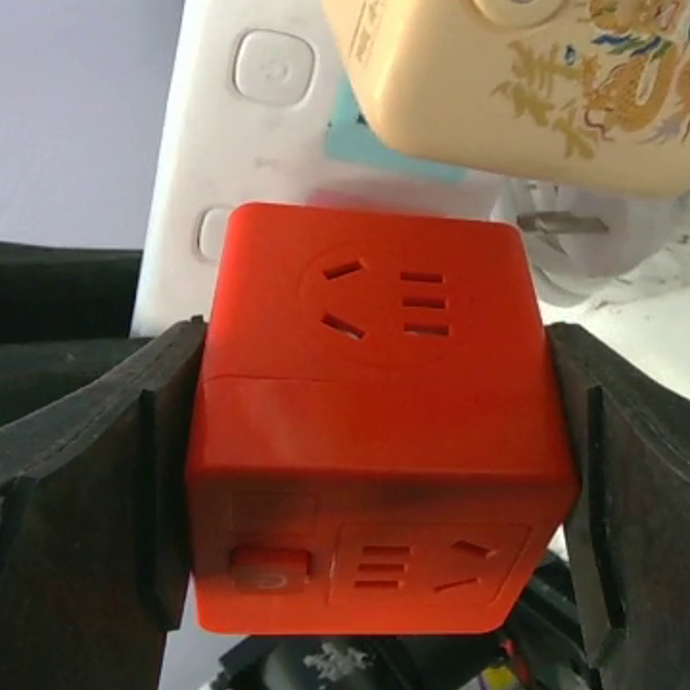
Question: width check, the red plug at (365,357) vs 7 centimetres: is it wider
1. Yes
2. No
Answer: 2.

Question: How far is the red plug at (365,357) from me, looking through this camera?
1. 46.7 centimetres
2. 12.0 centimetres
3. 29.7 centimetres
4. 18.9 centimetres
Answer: 2.

